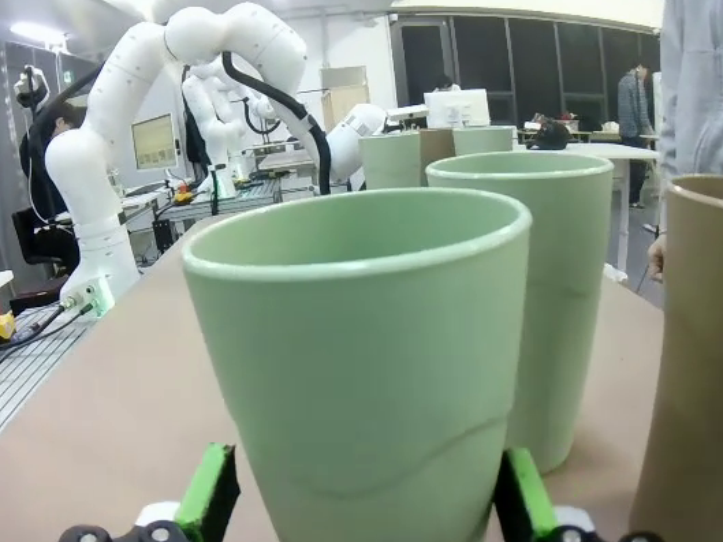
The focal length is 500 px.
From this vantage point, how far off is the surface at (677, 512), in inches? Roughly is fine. 6in
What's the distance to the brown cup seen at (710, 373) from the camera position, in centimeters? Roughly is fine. 13cm
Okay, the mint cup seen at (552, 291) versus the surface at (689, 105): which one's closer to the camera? The mint cup seen at (552, 291)
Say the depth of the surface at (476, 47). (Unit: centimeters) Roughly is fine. 557cm
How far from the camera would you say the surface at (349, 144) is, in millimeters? 970mm
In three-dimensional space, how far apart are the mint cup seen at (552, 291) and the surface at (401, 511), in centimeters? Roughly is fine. 13cm
